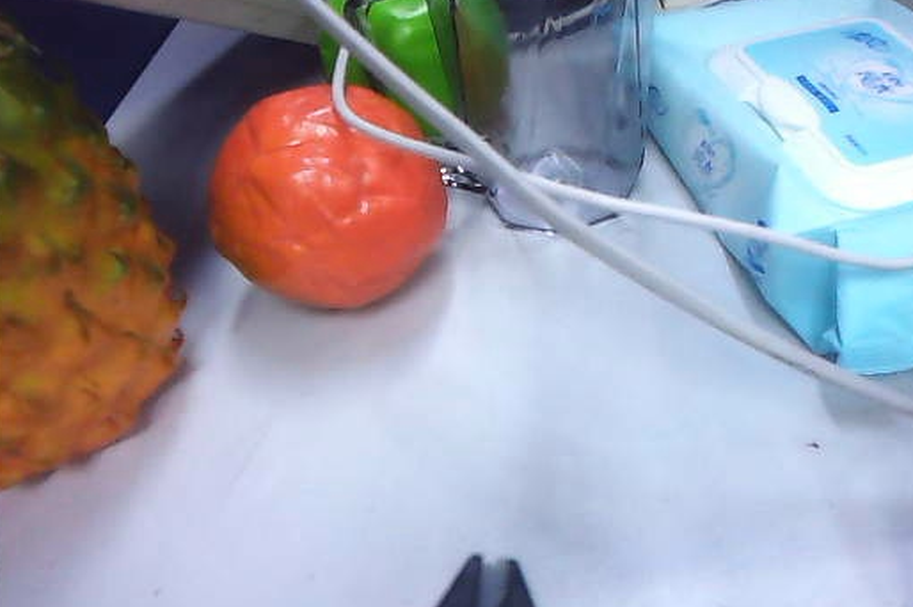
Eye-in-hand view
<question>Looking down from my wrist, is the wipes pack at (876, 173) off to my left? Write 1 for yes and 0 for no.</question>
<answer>0</answer>
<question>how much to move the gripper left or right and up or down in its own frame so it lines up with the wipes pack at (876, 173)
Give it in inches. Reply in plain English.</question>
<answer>To center the wipes pack at (876, 173) on the tool axis, the gripper moves 4 in to the right and 1 in down.</answer>
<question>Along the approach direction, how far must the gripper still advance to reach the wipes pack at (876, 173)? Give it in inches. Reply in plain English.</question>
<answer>The forward offset of the wipes pack at (876, 173) from the gripper's fingertips along the gripper's axis is 7 in.</answer>
